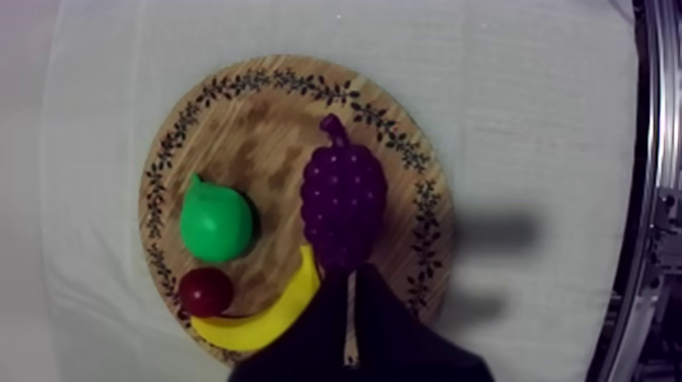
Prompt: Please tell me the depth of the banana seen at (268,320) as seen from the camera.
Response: 34.0cm

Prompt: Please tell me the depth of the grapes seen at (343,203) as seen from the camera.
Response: 29.5cm

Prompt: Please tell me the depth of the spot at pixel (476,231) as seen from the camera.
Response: 32.3cm

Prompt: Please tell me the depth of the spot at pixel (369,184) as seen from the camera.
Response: 29.5cm

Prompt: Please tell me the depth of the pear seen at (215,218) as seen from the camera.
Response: 31.9cm

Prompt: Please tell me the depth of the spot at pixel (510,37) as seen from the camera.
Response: 29.9cm

